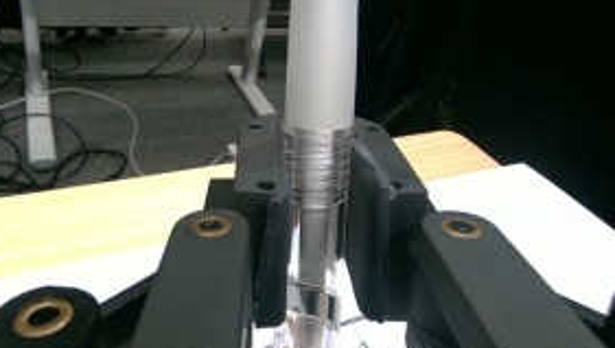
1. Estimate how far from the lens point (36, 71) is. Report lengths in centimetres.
132.8
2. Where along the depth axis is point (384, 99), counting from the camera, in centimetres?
138.2
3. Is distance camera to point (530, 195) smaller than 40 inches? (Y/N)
Y
